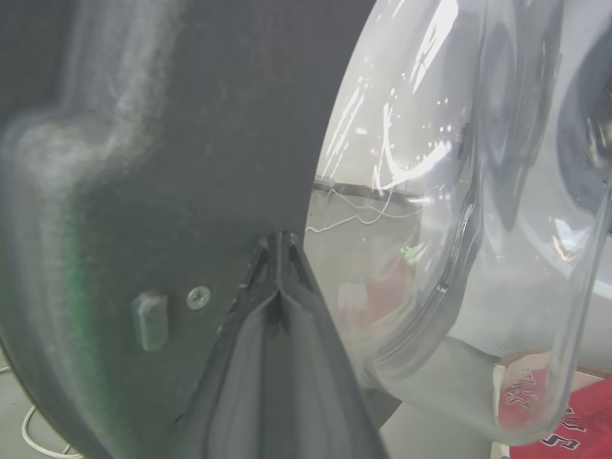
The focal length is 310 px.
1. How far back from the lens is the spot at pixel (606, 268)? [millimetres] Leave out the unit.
437
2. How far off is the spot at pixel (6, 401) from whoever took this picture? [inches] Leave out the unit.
24.1
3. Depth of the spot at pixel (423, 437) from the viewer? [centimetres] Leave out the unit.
51.5
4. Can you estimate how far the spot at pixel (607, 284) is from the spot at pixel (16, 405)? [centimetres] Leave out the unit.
108.4
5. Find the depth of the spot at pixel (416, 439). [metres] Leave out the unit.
0.516
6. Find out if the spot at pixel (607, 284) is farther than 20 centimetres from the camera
Yep
